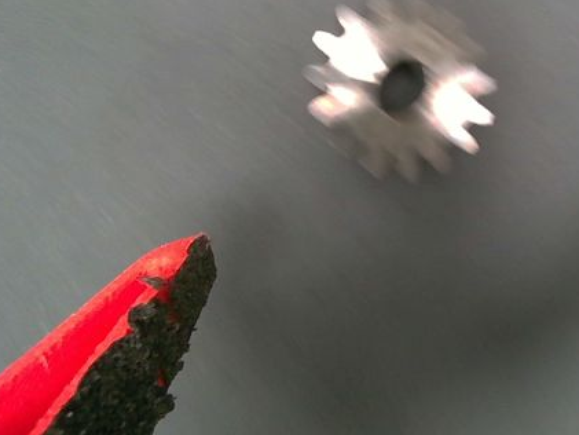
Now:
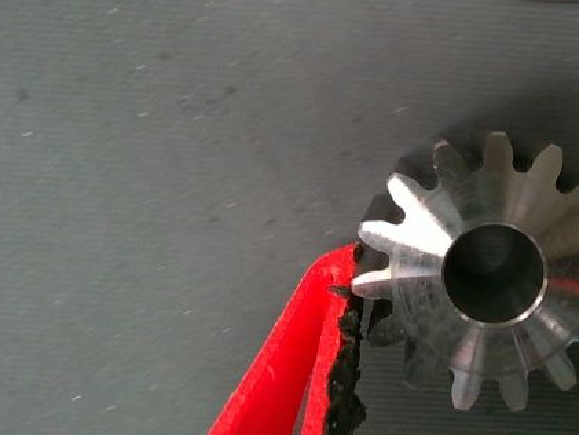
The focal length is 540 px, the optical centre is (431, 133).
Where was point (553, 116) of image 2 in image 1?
[470, 10]
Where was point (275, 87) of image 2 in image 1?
out of view
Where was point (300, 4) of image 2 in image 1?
out of view
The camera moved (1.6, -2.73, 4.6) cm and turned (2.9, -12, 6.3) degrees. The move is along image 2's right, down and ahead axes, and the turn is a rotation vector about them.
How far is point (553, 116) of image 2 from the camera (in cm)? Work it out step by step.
In image 1: (470, 10)
Lens distortion: small
Corrected for the turn = (470, 10) rotated by (-2.9, 12, -6.3) degrees = (573, 25)
Disparity in y = 25 − 116 = -91 px
Pixels from centre = 25 − 133 = -108 px
Depth = (focal length × move down − pixels from centre × move ahead) ÷ disparity = (540 × (-2.73) − (-108) × 4.6) ÷ (-91) = (-1474.2 − (-496.8)) ÷ (-91) = -977.4 ÷ (-91) = 10.7 cm
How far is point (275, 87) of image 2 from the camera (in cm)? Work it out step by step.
In image 1: out of view, so can't triangulate
Depth ≈ 10.5 cm
